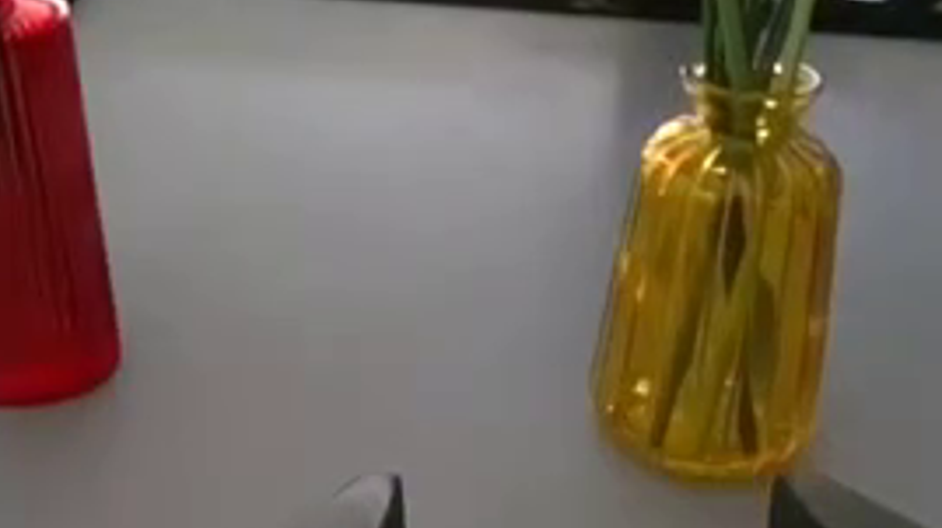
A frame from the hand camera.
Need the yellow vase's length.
10.7 centimeters
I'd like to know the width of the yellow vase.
5.8 centimeters
